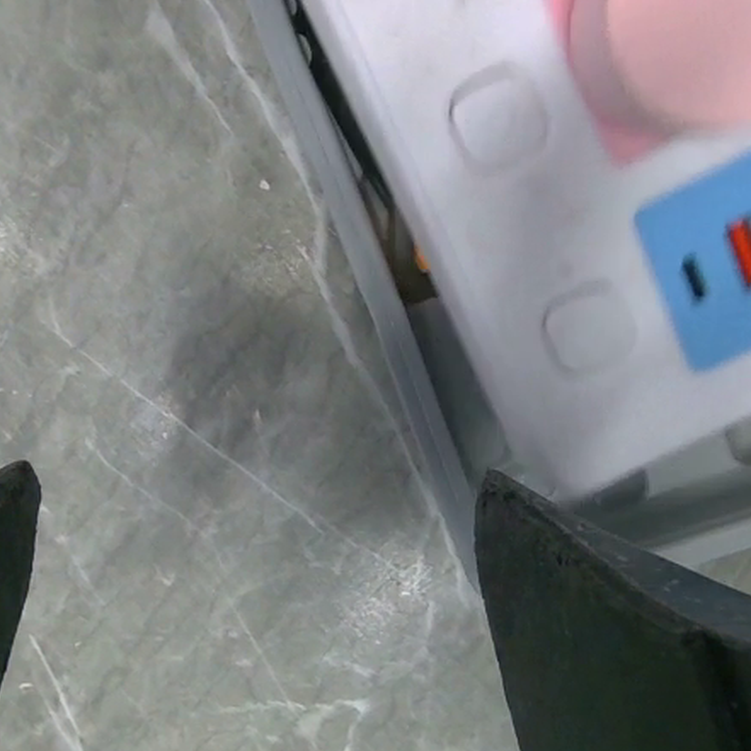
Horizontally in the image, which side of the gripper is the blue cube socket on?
right
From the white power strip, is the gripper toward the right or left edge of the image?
left
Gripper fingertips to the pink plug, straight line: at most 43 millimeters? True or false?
false
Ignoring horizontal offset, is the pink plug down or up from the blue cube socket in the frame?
up
